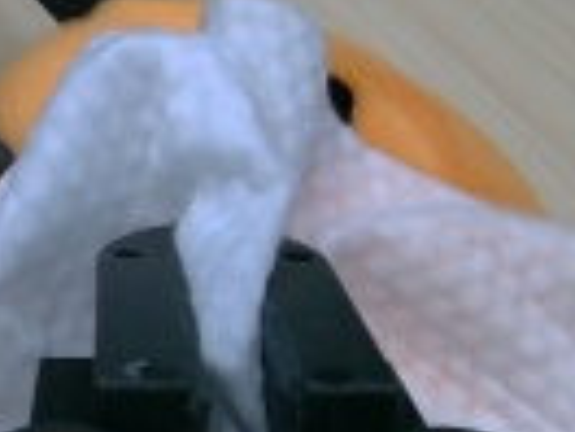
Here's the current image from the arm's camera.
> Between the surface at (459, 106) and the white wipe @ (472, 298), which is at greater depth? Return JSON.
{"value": "surface at (459, 106)"}
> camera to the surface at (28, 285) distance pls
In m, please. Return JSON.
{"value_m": 0.092}
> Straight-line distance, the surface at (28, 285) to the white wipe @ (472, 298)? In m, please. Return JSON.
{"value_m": 0.047}
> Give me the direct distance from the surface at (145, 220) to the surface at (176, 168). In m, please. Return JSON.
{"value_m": 0.007}
